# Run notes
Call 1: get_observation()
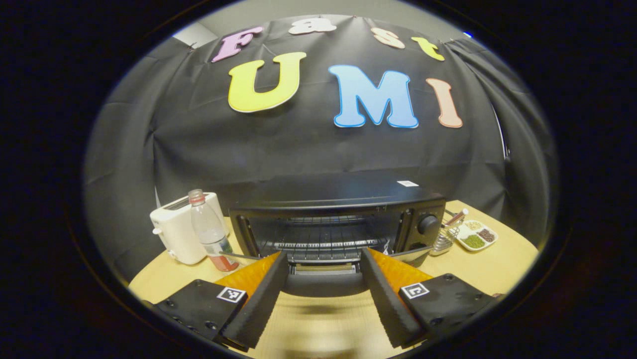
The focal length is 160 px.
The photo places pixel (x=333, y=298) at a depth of 225 mm.
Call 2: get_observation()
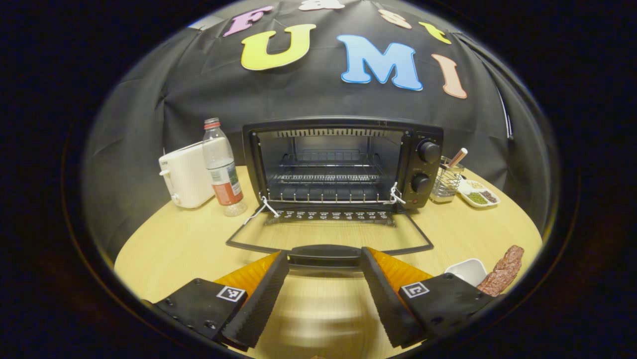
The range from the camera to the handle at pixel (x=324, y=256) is 143 mm.
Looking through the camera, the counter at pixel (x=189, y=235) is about 252 mm away.
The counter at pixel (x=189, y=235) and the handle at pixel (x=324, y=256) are 323 mm apart.
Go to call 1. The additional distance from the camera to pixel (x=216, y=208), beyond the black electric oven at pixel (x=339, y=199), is 189 mm.
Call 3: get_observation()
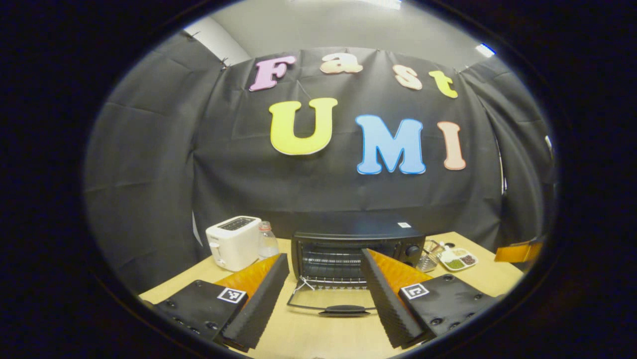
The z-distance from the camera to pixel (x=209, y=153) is 748 mm.
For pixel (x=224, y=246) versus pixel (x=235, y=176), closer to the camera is pixel (x=224, y=246).
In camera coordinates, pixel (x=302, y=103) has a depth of 730 mm.
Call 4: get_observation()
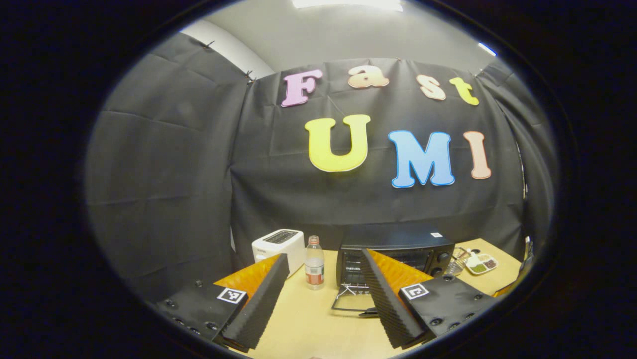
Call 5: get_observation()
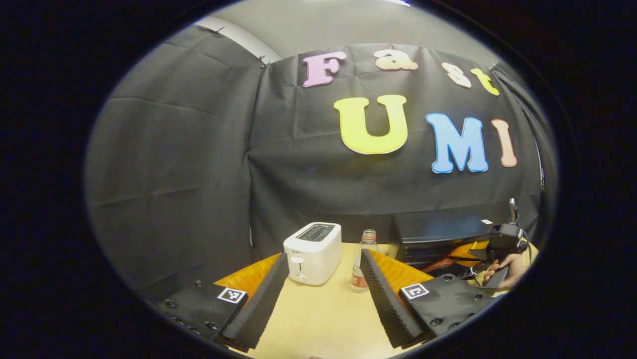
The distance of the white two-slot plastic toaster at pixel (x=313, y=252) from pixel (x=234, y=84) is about 1046 mm.
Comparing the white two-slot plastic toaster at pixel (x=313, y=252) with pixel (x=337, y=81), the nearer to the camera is the white two-slot plastic toaster at pixel (x=313, y=252).
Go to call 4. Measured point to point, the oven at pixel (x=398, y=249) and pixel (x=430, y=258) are 115 mm apart.
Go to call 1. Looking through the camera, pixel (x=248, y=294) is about 65 mm away.
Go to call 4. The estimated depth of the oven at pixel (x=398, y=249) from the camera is 360 mm.
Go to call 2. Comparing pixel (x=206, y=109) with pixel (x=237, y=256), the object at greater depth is pixel (x=206, y=109).
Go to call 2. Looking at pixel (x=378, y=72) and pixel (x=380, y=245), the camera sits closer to pixel (x=380, y=245).
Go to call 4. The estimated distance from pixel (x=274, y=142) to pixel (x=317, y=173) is 343 mm.
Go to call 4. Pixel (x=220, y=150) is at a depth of 800 mm.
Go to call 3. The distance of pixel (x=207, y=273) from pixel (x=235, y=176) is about 550 mm.
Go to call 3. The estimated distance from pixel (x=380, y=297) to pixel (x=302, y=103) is 868 mm.
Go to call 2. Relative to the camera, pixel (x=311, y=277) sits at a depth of 187 mm.
